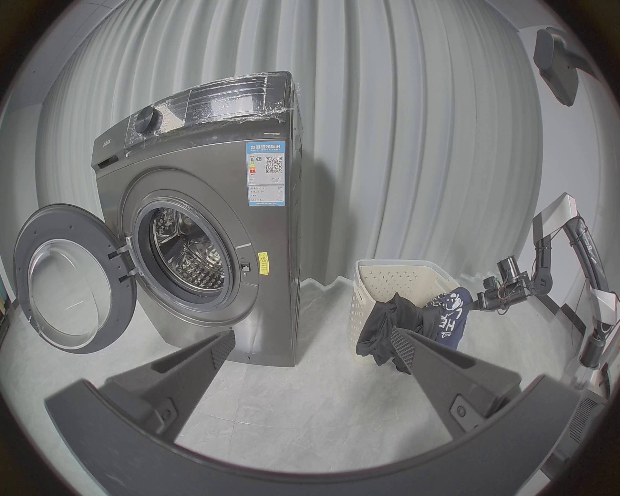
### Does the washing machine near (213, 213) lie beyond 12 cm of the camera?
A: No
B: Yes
B: Yes

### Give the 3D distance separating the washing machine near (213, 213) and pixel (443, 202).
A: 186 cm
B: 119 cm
B: 119 cm

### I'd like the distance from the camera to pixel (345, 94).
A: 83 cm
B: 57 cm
B: 57 cm

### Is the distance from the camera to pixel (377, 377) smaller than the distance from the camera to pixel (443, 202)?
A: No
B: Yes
B: Yes

